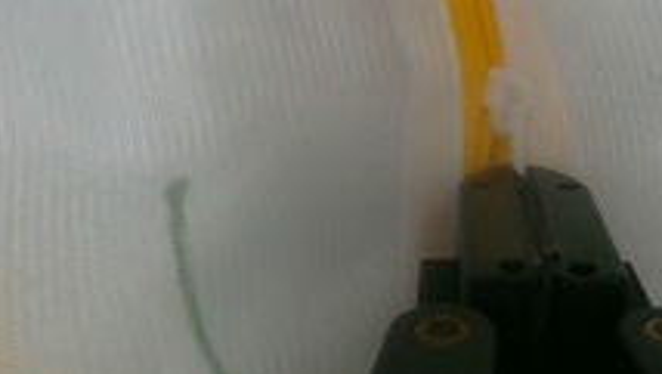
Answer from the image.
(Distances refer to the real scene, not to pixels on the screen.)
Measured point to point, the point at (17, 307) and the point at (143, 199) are 0.026 metres apart.
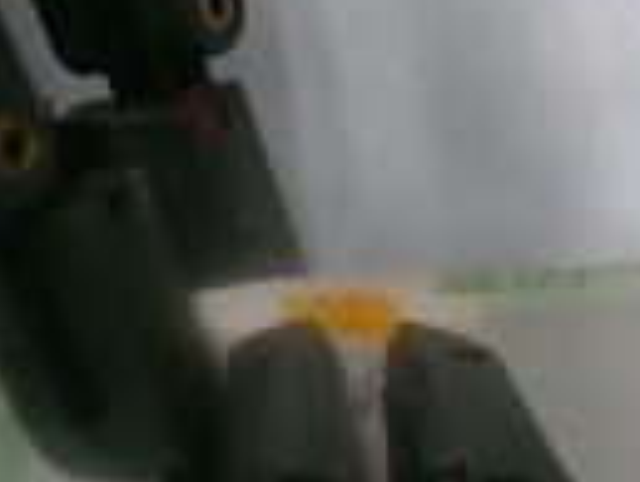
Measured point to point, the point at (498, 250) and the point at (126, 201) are 0.092 metres apart.
